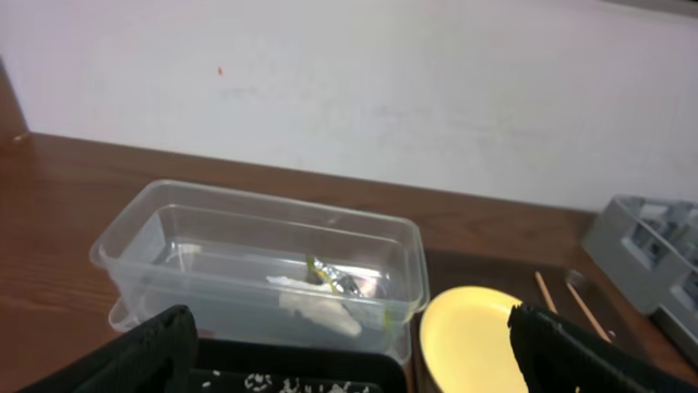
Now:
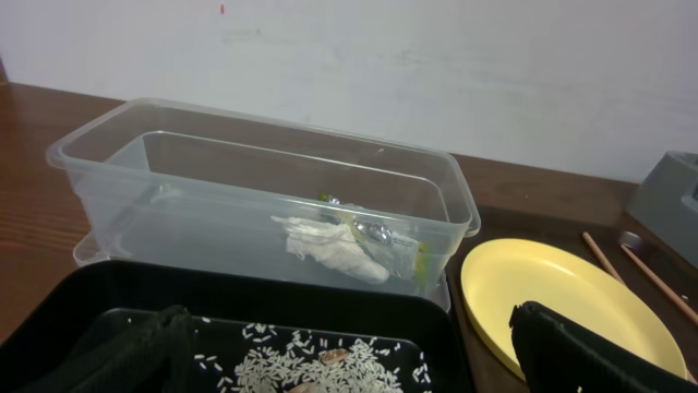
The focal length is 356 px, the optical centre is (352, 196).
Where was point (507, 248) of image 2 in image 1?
[464, 296]
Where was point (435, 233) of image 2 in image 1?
[393, 309]
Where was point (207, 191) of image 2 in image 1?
[215, 280]
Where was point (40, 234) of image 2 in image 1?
[78, 297]
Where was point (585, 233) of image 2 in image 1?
[536, 272]
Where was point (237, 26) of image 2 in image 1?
[233, 85]
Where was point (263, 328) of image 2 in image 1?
[261, 378]
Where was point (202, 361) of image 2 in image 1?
out of view
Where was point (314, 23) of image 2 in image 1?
[302, 82]
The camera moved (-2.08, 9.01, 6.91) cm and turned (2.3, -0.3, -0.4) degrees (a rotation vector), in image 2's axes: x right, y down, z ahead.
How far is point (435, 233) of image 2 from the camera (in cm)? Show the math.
Same point in image 1: (393, 309)
Lens distortion: small
With the camera's turn undone = (393, 309) rotated by (-2.3, 0.3, 0.4) degrees = (395, 325)
Disparity in y = 325 - 233 = 92 px
Pixels from centre = 325 - 196 = 129 px
Depth = (focal length * move down - pixels from centre * move ahead) / disparity = (356 * 9.01 - 129 * 6.91) / 92 = (3207.56 - 891.39) / 92 = 2316.17 / 92 = 25.2 cm
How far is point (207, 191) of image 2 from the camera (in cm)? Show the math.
Same point in image 1: (215, 280)
Lens distortion: small
With the camera's turn undone = (215, 280) rotated by (-2.3, 0.3, 0.4) degrees = (215, 294)
Disparity in y = 294 - 191 = 103 px
Pixels from centre = 294 - 196 = 98 px
Depth = (focal length * move down - pixels from centre * move ahead) / disparity = (356 * 9.01 - 98 * 6.91) / 103 = (3207.56 - 677.18) / 103 = 2530.38 / 103 = 24.6 cm
